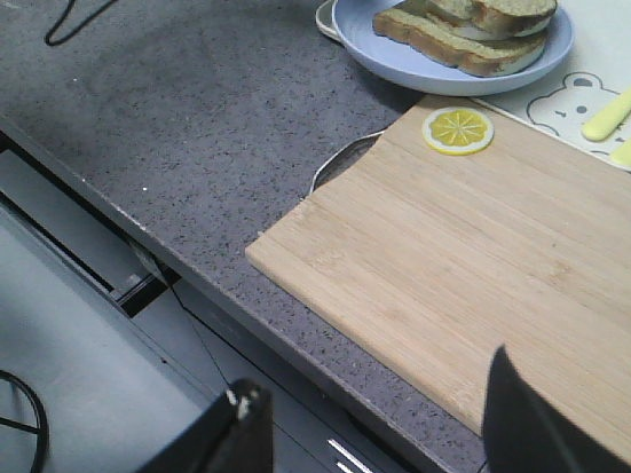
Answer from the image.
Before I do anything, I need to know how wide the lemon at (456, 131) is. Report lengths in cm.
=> about 5.8 centimetres
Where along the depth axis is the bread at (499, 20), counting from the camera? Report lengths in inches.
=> about 18.8 inches
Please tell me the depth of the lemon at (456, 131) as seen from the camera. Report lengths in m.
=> about 0.467 metres
